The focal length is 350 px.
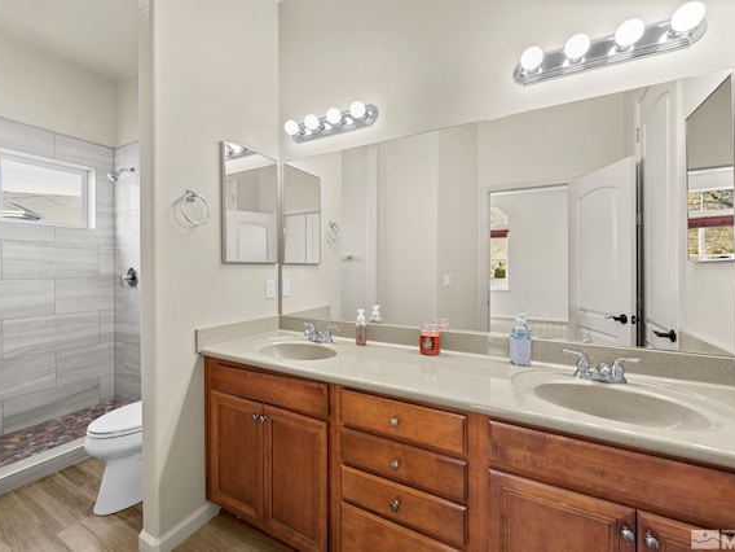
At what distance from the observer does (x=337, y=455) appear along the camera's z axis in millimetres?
1348

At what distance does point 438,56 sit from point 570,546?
6.54ft

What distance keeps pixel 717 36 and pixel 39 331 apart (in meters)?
4.19

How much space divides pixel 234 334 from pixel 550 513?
1.57m

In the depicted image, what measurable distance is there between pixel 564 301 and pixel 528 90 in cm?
94

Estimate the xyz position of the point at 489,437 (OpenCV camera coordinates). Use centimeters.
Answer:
(36, 48, 106)

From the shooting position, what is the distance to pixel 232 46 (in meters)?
1.93

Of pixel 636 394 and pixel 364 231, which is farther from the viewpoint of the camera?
pixel 364 231

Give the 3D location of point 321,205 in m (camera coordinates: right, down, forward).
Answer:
(-0.29, -0.44, 2.18)

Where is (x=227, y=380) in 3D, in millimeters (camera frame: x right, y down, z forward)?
(-676, 500, 1665)

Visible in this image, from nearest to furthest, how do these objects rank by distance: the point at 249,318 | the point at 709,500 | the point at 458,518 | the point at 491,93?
the point at 709,500
the point at 458,518
the point at 491,93
the point at 249,318

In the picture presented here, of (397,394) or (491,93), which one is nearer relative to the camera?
(397,394)

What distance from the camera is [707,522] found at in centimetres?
82

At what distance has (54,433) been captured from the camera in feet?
8.26

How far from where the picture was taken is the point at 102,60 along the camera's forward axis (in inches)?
110

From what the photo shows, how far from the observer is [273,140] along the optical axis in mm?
2225

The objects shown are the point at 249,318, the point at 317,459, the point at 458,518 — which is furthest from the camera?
the point at 249,318

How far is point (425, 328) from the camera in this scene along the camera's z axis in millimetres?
1718

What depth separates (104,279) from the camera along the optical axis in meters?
3.05

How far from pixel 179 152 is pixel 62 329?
87.1 inches

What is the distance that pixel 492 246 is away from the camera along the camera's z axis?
1.71 m

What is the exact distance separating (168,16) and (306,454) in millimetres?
2033
